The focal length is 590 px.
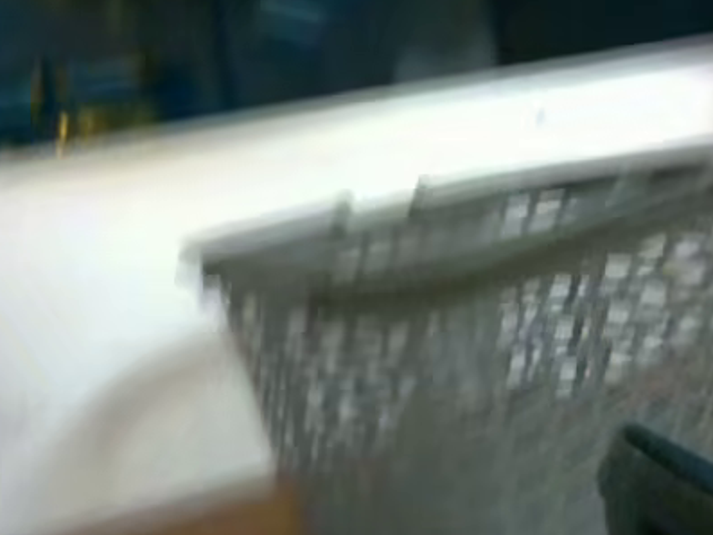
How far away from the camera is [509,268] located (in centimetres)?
26.4

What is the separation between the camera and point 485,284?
10.17 inches

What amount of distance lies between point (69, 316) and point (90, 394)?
0.08 m

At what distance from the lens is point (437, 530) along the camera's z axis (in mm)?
308

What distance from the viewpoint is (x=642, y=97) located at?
76.9 cm

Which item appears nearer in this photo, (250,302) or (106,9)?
(250,302)

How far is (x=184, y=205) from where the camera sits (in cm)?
59.9

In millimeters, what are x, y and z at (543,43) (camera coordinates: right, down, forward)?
(238, -287, 755)

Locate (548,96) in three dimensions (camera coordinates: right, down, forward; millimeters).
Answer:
(235, -211, 727)

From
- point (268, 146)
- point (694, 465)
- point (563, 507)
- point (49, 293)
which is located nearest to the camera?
point (694, 465)

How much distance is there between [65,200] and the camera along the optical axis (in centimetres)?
56.2

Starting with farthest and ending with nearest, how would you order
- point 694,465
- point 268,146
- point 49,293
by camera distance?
point 268,146 → point 49,293 → point 694,465

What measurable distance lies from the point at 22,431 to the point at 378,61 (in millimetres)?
559

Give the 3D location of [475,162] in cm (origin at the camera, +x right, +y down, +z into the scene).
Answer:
(14.0, -12.5, 70.2)

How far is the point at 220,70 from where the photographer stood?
0.64 metres

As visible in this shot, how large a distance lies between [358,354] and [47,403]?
1.419ft

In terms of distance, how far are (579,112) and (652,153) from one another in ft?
0.40

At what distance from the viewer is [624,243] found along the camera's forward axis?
1.029ft

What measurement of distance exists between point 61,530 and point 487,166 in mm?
619

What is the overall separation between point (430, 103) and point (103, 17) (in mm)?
370

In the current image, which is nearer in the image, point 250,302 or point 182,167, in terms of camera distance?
point 250,302

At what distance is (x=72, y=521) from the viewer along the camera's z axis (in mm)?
590

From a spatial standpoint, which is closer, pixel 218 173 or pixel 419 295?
pixel 419 295
